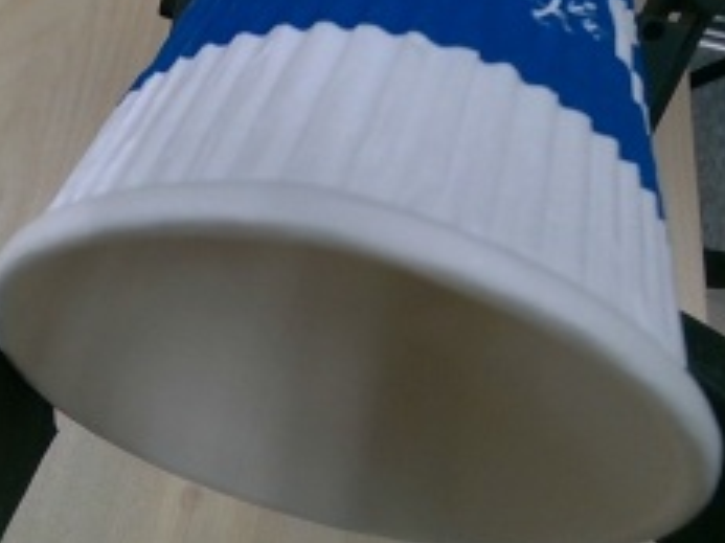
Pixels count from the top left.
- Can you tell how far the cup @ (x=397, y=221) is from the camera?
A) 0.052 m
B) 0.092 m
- A
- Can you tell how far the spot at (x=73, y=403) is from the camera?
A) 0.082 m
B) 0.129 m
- A
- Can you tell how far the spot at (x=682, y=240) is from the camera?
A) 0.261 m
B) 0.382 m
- A
